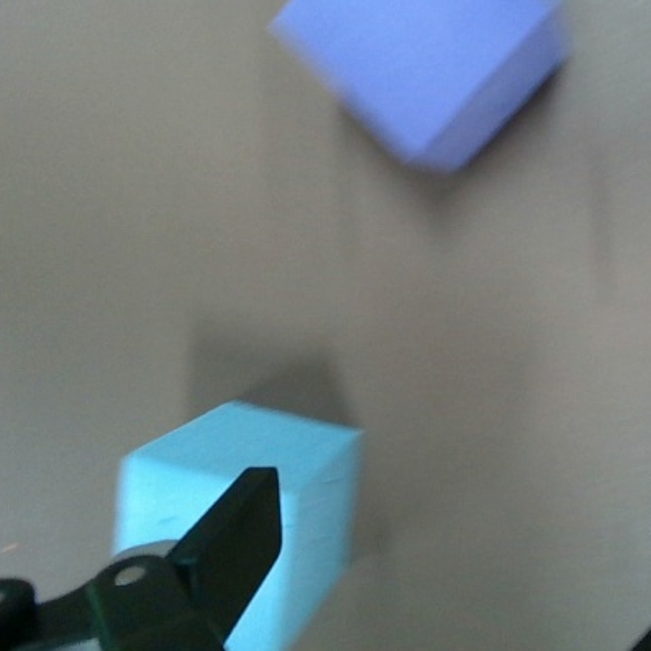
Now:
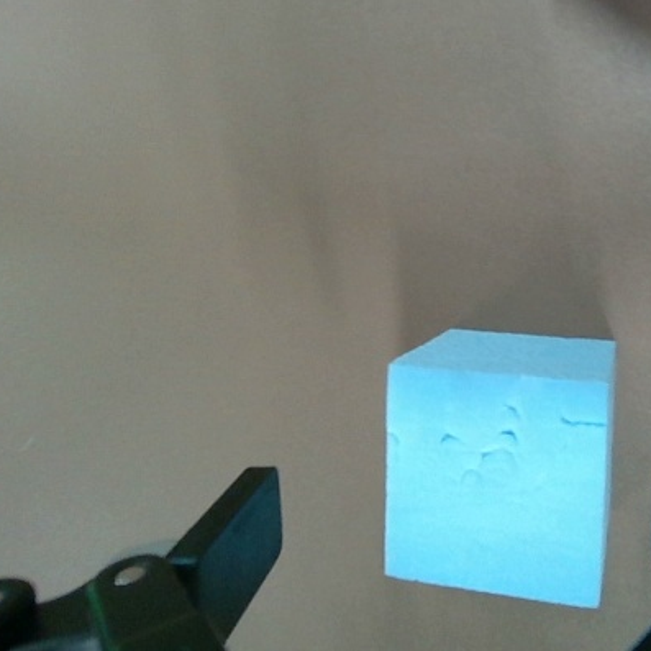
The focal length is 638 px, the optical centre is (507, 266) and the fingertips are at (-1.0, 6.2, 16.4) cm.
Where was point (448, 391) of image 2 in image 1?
[171, 483]
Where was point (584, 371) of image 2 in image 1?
[309, 459]
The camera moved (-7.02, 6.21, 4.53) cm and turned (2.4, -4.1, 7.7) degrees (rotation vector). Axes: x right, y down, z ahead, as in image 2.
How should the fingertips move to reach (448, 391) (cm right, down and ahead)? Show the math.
Same point in image 1: (171, 483)
Lens distortion: small
With the camera's turn undone = (171, 483) rotated by (-2.4, 4.1, -7.7) degrees = (255, 545)
Parallax in x = 255 − 448 = -193 px
Pixels from centre = 255 − 507 = -252 px
Depth = (focal length × move right − pixels from centre × move ahead) ÷ parallax = (638 × (-7.02) − (-252) × 4.53) ÷ (-193) = (-4478.76 − (-1141.56)) ÷ (-193) = -3337.2 ÷ (-193) = 17.3 cm
Right of the camera = (x − centre x) × depth ÷ focal length = (448 − 507) × 17.3 ÷ 638 = -1.6 cm
Down from the camera = (y − centre y) × depth ÷ focal length = (391 − 266) × 17.3 ÷ 638 = 3.4 cm
Offset = (right, down, depth) − fingertips = (-1.6, 3.4, 17.3) − (-1.0, 6.2, 16.4) = (-0.6, -2.8, 0.9) cm
Is that point where the fingertips would close? no
